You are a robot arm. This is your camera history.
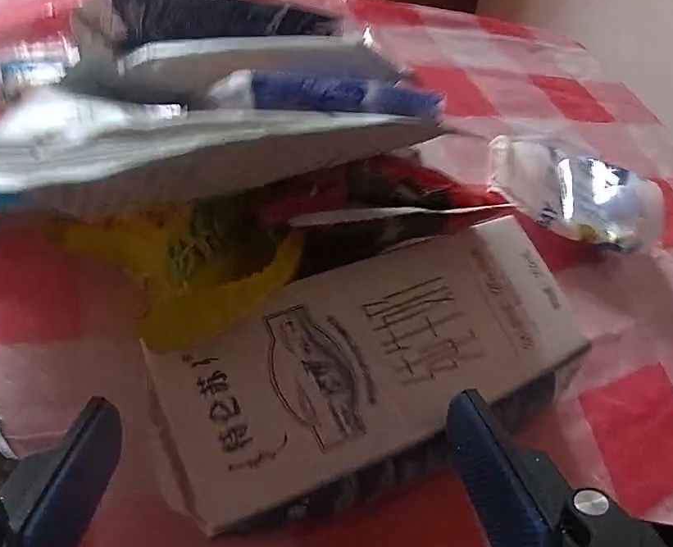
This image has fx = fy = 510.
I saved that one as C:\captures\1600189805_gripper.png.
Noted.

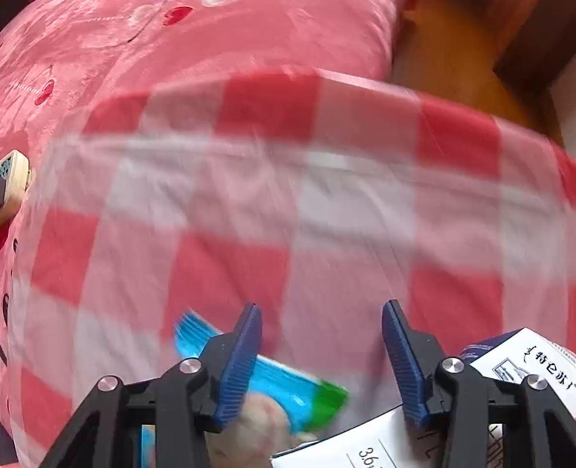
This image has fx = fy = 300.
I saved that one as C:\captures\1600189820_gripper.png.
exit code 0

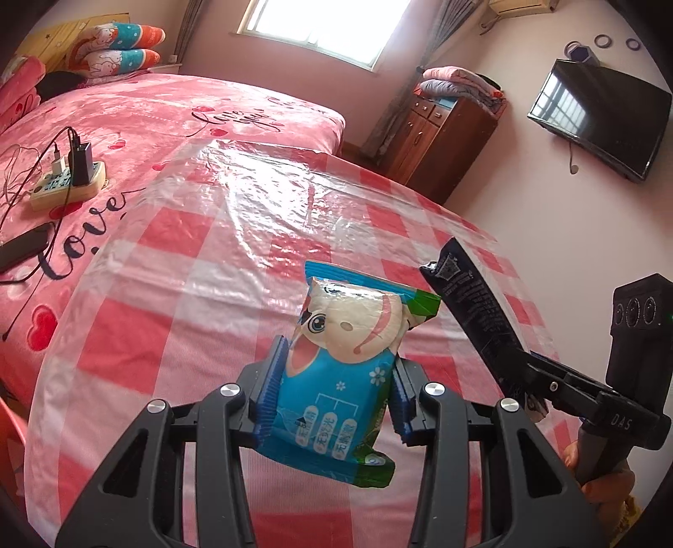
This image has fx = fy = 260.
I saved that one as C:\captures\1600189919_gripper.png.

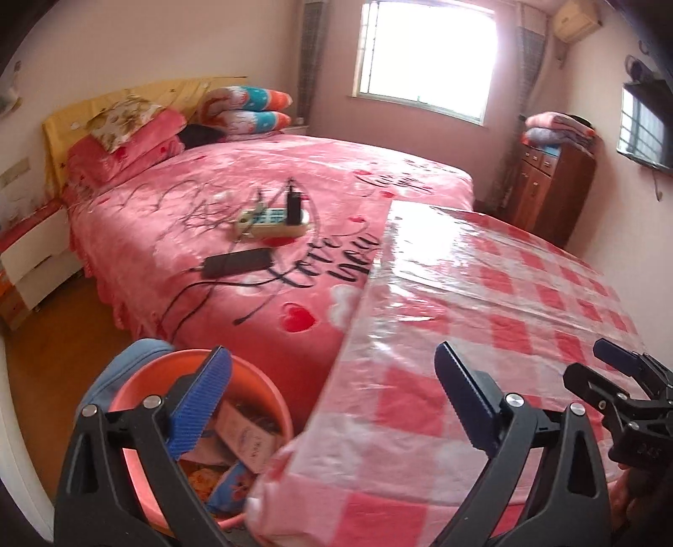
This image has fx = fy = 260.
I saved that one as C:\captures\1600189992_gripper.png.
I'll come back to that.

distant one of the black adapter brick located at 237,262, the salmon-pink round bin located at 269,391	the black adapter brick
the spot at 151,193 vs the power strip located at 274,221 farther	the spot at 151,193
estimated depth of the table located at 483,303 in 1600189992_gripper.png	28.4 cm
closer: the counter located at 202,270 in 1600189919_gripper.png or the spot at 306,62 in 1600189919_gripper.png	the counter located at 202,270 in 1600189919_gripper.png
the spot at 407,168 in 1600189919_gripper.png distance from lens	156.9 cm
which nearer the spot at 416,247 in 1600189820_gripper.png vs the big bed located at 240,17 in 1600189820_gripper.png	the spot at 416,247 in 1600189820_gripper.png
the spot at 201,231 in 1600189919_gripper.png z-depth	19.9 cm
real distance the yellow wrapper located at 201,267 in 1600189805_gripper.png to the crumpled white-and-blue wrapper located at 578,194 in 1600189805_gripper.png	18.1 cm
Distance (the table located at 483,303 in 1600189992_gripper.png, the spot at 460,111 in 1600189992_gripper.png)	268.2 cm
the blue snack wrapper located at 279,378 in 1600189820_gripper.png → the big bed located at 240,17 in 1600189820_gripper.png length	41.9 cm
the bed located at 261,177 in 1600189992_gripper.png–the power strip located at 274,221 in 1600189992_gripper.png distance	43.6 cm
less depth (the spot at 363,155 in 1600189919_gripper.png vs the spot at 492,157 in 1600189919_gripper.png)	the spot at 492,157 in 1600189919_gripper.png
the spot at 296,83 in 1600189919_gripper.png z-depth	193.9 cm
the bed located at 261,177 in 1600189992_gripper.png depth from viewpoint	90.4 cm
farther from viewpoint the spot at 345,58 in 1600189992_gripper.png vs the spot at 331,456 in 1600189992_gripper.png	the spot at 345,58 in 1600189992_gripper.png
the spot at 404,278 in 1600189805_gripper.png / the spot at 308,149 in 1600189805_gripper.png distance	5.0 cm
